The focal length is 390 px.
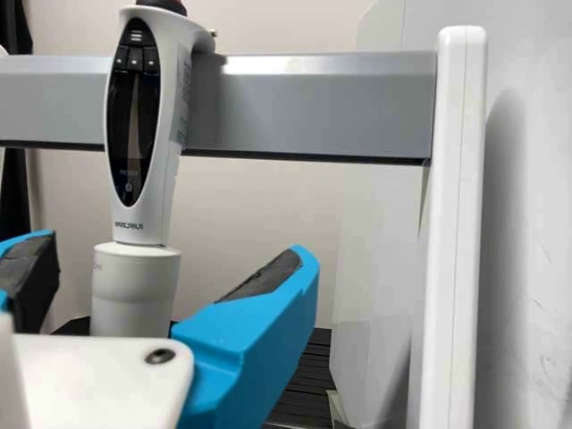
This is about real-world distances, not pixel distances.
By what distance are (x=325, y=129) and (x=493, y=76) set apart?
0.306 ft

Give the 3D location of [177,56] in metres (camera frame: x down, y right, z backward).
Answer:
(-0.069, -0.047, -0.170)

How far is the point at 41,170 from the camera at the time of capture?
38.77 inches

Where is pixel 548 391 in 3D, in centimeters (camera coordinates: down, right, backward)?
(7.2, 10.7, -16.0)

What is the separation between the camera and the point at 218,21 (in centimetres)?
85.9

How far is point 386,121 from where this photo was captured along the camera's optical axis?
17.8cm

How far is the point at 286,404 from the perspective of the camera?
0.512 metres

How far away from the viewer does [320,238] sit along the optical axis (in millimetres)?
874

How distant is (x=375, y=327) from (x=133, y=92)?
10.12 inches

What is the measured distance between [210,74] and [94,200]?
896 mm

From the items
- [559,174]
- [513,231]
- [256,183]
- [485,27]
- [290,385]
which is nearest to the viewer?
[559,174]

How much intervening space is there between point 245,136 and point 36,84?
0.123 metres

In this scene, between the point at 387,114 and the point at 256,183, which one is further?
the point at 256,183

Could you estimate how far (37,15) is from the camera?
3.048 ft

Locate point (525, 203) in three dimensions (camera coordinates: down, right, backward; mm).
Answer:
(-5, 107, -175)

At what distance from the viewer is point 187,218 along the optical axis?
0.939 meters

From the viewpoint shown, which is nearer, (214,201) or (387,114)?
(387,114)

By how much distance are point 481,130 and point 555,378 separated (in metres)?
0.104

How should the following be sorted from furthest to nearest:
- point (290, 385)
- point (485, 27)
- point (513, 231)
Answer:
point (290, 385) > point (485, 27) > point (513, 231)

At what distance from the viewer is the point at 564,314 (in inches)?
6.06

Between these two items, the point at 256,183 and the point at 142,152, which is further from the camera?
the point at 256,183

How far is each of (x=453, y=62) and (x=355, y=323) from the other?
0.930 ft

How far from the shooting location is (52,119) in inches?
8.34
